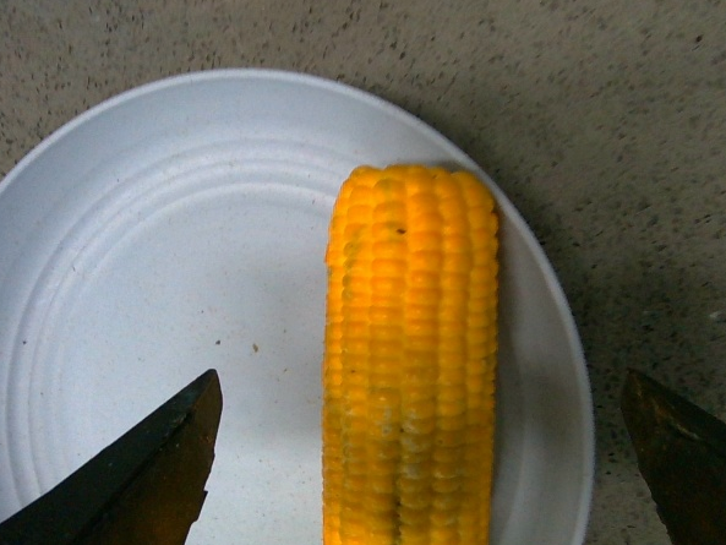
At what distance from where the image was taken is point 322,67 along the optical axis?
18.3 cm

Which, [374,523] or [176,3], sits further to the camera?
[176,3]

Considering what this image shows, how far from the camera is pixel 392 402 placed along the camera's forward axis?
0.116 metres

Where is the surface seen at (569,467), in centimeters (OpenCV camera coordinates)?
(5.7, 5.4, 13.2)

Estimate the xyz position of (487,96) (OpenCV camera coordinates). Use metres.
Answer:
(0.044, -0.062, 0.171)

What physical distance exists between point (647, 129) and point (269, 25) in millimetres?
142

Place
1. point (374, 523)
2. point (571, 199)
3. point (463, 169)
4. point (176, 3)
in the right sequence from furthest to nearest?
point (176, 3) → point (571, 199) → point (463, 169) → point (374, 523)

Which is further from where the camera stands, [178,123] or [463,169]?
[178,123]

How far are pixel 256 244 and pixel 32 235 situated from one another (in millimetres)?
81

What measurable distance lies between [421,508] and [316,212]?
99mm

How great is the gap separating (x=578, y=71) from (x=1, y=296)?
0.220 metres

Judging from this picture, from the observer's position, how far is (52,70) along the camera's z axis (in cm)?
20.7

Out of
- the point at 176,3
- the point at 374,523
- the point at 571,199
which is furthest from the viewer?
the point at 176,3

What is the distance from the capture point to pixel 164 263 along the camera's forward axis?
180 millimetres

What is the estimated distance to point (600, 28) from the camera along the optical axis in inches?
6.52

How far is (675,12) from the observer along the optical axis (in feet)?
0.529

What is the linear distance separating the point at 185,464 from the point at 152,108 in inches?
4.92

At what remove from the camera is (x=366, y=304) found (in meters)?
0.120

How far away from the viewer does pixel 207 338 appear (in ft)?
0.574

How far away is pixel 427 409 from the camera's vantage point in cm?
11.4

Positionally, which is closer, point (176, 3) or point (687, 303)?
point (687, 303)

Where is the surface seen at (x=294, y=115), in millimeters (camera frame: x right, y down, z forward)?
(-22, -51, 159)

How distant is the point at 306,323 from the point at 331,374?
4.3cm
